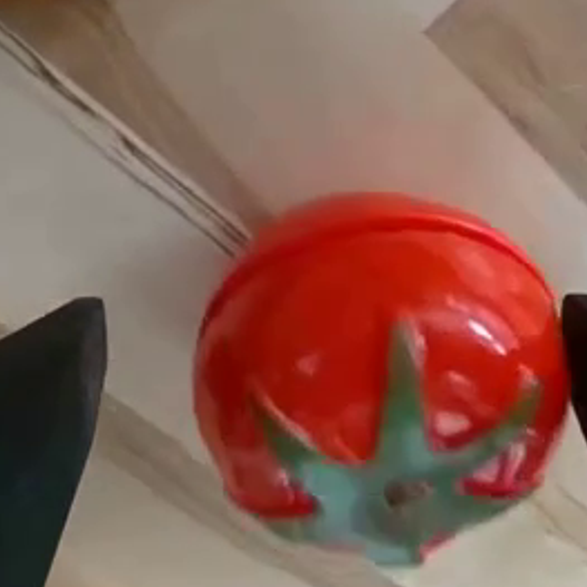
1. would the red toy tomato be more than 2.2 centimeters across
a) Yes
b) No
a)
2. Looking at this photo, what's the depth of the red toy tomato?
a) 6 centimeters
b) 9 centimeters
b)
